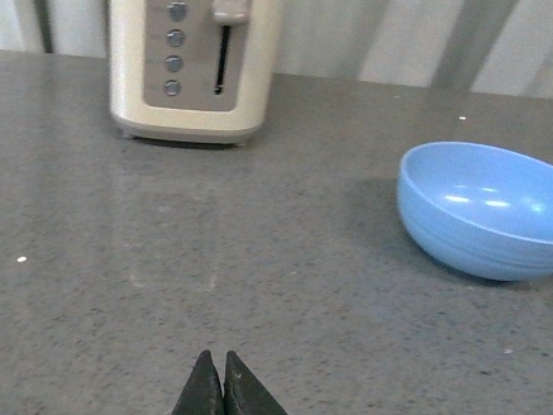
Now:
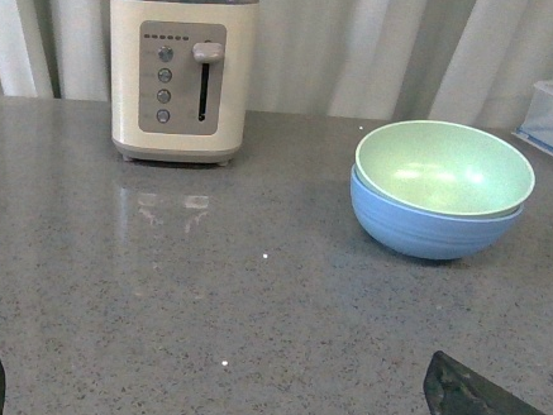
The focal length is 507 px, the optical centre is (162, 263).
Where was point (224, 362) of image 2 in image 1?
out of view
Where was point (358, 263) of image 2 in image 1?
[407, 286]
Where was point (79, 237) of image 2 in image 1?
[69, 243]
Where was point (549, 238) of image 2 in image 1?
out of view
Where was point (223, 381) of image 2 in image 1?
out of view
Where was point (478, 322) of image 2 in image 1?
out of view
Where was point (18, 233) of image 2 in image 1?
out of view
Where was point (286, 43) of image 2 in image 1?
out of view
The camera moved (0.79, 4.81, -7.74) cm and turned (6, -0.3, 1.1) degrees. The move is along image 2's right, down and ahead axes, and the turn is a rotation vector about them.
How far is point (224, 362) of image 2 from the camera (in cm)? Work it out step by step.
Match in image 1: out of view, so can't triangulate
Estimated depth ≈ 31.4 cm
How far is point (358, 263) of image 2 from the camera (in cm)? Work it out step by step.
Match in image 1: (407, 286)
Lens distortion: small
With the camera's turn undone = (407, 286) rotated by (-6, 0.3, -1.1) degrees = (414, 335)
Disparity in y = 335 − 263 = 72 px
Pixels from centre = 335 − 263 = 72 px
Depth = (focal length × move down − pixels from centre × move ahead) / disparity = (507 × 4.81 − 72 × (-7.74)) / 72 = (2438.67 − (-557.28)) / 72 = 2995.95 / 72 = 41.6 cm
